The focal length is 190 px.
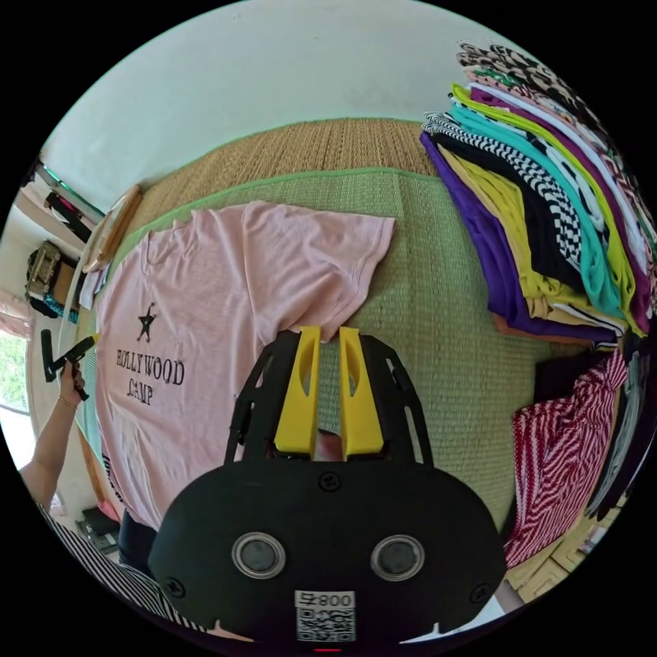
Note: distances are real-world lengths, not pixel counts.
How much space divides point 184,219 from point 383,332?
20.14 inches

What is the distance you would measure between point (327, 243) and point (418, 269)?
0.418 feet

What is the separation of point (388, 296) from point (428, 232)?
0.401 ft

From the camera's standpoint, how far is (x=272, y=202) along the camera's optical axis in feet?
0.94

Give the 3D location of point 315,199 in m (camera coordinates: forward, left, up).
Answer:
(0.272, 0.026, 0.223)

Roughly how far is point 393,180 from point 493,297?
0.812 ft

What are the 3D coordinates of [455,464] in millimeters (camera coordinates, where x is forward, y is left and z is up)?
(173, -153, -160)

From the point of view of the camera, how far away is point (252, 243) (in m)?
0.27

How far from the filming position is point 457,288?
0.690 ft

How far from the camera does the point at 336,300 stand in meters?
0.23

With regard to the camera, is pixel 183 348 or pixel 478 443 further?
pixel 183 348

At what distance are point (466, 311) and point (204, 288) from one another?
39.0 centimetres

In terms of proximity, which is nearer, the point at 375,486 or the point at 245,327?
the point at 375,486

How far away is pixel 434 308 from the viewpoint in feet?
0.69

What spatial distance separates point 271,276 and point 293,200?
150mm

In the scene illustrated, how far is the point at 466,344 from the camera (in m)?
0.20

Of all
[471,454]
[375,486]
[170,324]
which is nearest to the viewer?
[375,486]

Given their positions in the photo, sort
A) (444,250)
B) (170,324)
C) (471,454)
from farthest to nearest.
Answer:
(170,324), (444,250), (471,454)

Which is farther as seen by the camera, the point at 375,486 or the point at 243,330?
the point at 243,330

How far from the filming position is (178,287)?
0.947 feet

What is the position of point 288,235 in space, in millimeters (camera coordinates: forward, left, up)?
(262, 64, 149)

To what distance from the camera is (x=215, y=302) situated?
265 millimetres

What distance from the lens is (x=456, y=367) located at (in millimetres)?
196
